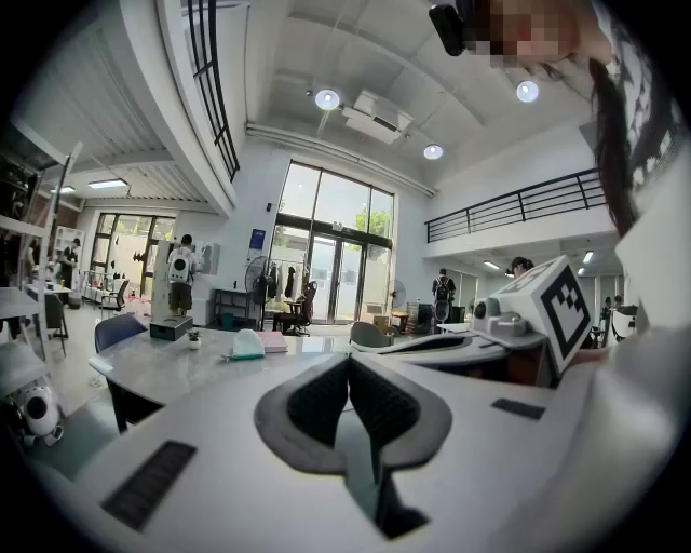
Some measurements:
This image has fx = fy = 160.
what is the distance from camera to pixel 305,344 minus the distance to the pouch near 247,344
[A] 0.23 m [B] 0.12 m
[A]
how about pixel 370,181, is it farther than 2 m from the camera
[A] Yes [B] No
[A]
If you stretched a string from pixel 325,308 straight to the pouch near 247,344, how long would it be?
[A] 5.03 m [B] 3.53 m
[B]
Find the depth of pixel 442,240.
[A] 2.00 m [B] 4.39 m [C] 0.91 m
[B]
Is pixel 492,238 nearer the camera than pixel 325,196, or is it the reverse?
[A] pixel 325,196 [B] pixel 492,238
[B]
What is the depth value of pixel 325,308?
[A] 4.14 m [B] 8.46 m
[A]
How far back from the lens is pixel 218,205?
[A] 2.51 m [B] 1.35 m
[A]
Q: distance between pixel 370,181 and pixel 218,205?
[A] 2.49 m [B] 4.07 m [C] 10.88 m [D] 6.66 m
[B]
